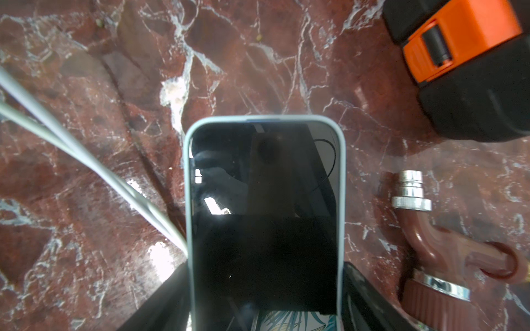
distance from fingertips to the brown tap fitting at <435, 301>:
11.9cm.
